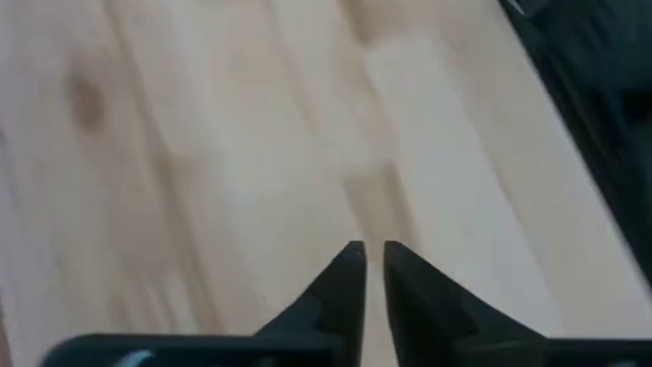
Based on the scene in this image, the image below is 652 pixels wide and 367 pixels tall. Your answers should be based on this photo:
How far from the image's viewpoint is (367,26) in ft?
0.740

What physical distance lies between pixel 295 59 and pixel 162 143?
0.086m

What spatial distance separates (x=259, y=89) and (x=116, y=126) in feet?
0.259

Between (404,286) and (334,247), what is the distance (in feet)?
0.385

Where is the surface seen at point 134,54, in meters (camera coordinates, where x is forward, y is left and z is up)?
(0.223, 0.108, 0.073)

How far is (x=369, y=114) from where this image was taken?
0.213 metres

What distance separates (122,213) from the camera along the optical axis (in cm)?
20.1

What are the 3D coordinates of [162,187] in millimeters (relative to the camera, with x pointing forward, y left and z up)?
(204, 85, -2)

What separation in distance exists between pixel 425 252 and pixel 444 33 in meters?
0.128

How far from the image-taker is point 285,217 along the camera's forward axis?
20.0 cm

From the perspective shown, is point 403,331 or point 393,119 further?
point 393,119

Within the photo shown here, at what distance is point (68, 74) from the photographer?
22.0 centimetres

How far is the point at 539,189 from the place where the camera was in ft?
0.661

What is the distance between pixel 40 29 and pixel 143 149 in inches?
3.80

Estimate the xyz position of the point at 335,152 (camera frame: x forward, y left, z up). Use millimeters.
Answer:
(208, -5, 16)

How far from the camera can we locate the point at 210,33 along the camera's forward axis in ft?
0.739

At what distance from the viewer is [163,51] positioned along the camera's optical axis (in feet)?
0.731

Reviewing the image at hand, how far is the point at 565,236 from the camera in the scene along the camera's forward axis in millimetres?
195

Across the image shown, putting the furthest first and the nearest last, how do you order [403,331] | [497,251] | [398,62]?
1. [398,62]
2. [497,251]
3. [403,331]

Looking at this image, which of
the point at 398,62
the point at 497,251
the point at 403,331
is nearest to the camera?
the point at 403,331

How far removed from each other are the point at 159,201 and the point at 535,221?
0.197m

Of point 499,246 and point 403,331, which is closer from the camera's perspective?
point 403,331

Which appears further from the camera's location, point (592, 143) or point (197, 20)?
point (197, 20)
